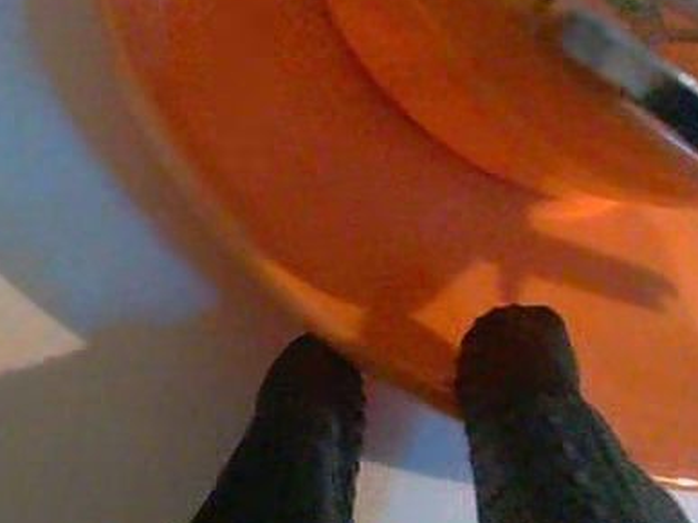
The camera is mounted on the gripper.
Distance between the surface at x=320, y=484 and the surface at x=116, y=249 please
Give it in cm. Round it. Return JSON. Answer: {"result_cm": 5}
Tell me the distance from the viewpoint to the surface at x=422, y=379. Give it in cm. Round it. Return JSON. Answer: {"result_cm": 10}
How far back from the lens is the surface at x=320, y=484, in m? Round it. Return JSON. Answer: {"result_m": 0.07}
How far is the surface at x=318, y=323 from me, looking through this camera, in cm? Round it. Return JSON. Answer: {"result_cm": 10}
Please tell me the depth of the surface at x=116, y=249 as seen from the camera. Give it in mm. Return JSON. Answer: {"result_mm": 105}
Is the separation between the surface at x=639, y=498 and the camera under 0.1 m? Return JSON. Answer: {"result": true}
